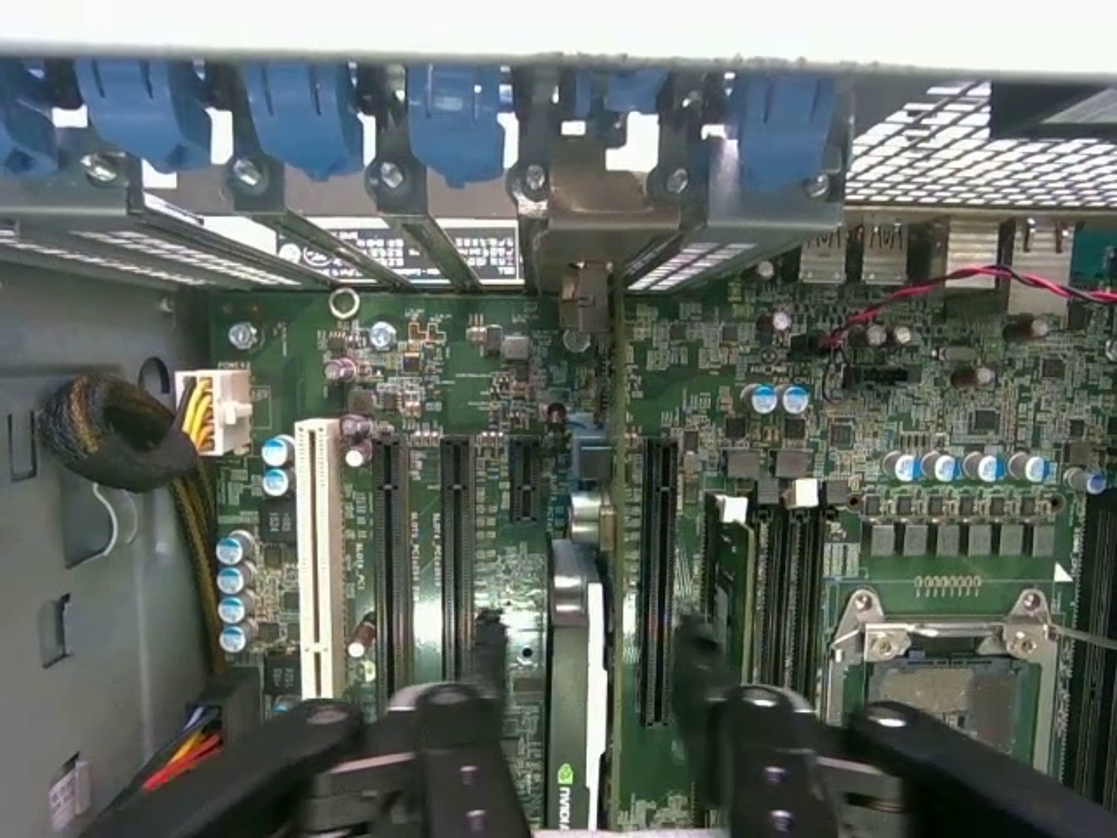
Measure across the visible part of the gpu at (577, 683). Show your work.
Physical size ~ 1.2 cm
Endpoints: (548, 683), (606, 683)
Size in the image = 606 - 548 = 58 px
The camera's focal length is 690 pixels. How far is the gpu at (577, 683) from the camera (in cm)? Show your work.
Depth = focal length * physical size / size in the image = 690 * 1.2 / 58 = 14.3 cm
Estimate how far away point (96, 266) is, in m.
0.15
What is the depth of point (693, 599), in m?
0.22
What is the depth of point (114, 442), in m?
0.15
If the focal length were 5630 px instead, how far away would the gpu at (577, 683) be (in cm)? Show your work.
Depth = focal length * physical size / size in the image = 5630 * 1.2 / 58 = 116.5 cm
